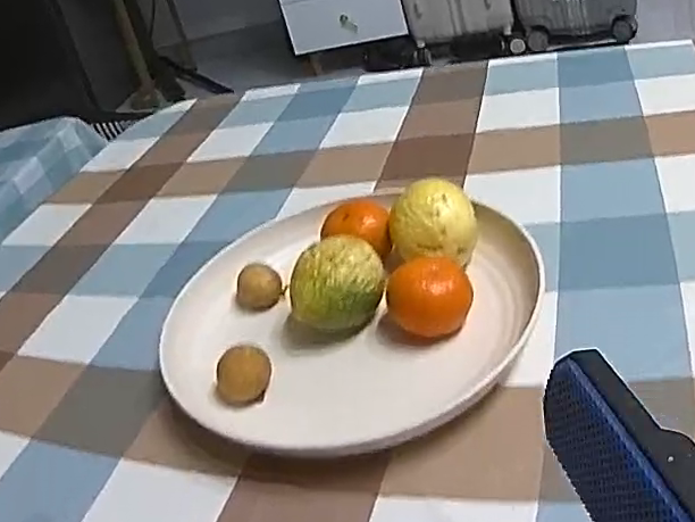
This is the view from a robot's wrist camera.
The location of the orange located at (430, 289): how do I move the green fruit located at (336, 283) there, using the camera's left/right, up/down and forward/back? Answer in metres.
0.043 metres right, 0.001 metres down and 0.016 metres back

Quick check: is the orange located at (430, 289) too wide for fingers that open to 0.06 metres?
no

Does the green fruit located at (336, 283) come in wider than 0.02 metres?
yes

